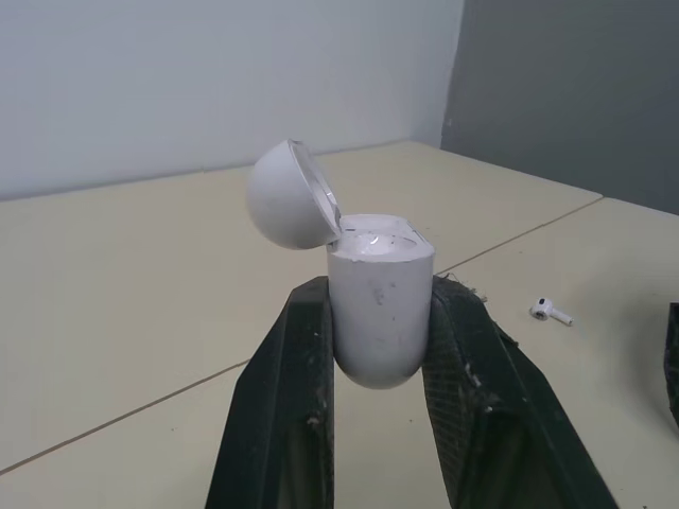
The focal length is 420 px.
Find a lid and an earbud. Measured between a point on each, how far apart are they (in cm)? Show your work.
Lid: at (293, 209), depth ≈ 7.3 cm
Earbud: at (543, 310), depth ≈ 31.6 cm
Offset in the image plane ≈ 17.0 cm
Depth offset = 31.6 - 7.3 = 24.3 cm
Total distance = √(offset in the image plane² + depth offset²) = √(17.0² + 24.3²) = 29.7 cm
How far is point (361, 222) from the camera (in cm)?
8.4
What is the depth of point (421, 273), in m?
0.075
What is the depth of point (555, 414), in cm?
6.1
